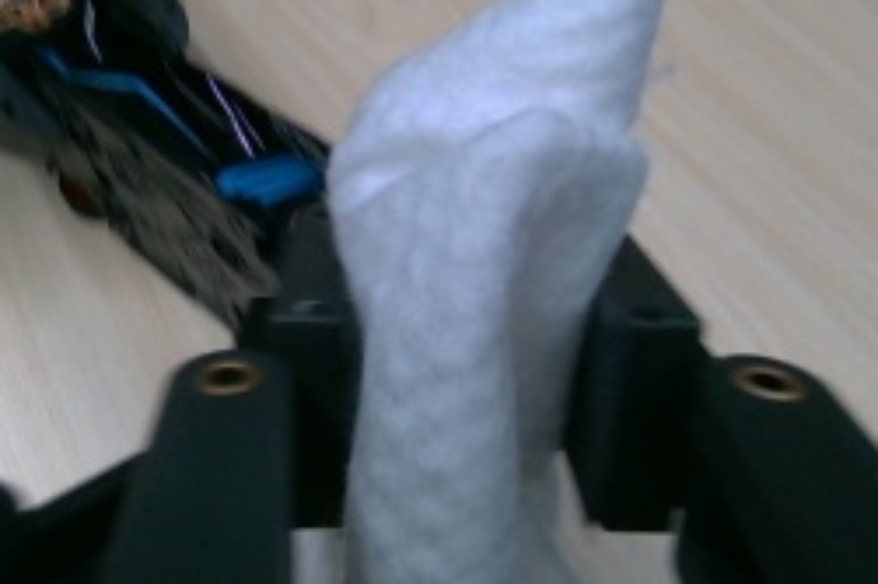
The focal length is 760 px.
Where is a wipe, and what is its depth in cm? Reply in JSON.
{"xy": [501, 215], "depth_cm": 7.2}
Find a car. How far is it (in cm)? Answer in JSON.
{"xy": [141, 183], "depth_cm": 16.8}
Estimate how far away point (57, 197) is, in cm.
20.9
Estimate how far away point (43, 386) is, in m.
0.177
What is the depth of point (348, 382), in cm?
7.6
